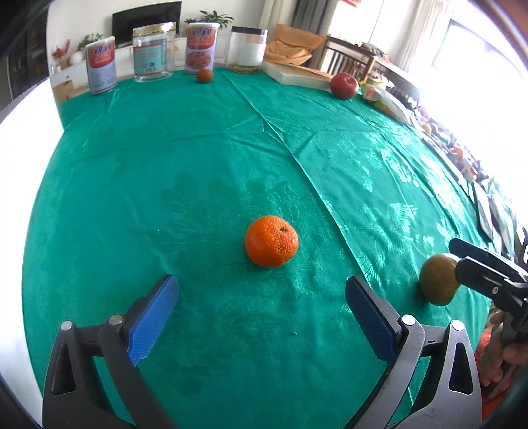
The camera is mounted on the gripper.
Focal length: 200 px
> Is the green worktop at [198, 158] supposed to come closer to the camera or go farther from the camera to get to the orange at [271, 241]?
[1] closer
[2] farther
1
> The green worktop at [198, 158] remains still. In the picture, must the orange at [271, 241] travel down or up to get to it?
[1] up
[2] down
1
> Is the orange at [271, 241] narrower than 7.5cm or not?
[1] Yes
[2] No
1
